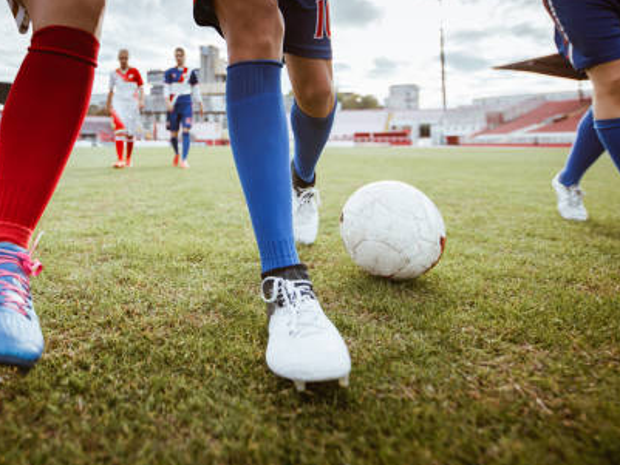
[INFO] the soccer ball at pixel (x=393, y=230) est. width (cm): 22.7
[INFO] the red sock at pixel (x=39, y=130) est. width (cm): 11.7
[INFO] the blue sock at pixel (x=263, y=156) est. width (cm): 9.2
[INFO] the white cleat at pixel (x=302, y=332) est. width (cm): 9.2
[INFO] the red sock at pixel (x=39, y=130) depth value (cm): 76.1
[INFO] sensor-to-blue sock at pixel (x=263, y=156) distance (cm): 80.5
